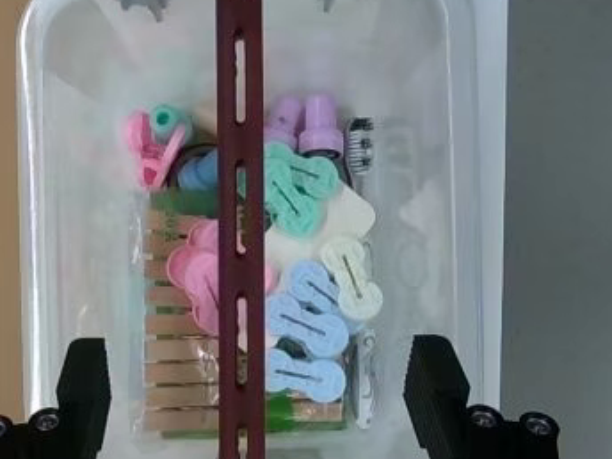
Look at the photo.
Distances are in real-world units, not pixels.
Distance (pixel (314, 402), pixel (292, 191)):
13 cm
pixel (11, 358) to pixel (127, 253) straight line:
14 cm
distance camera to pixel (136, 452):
40 cm
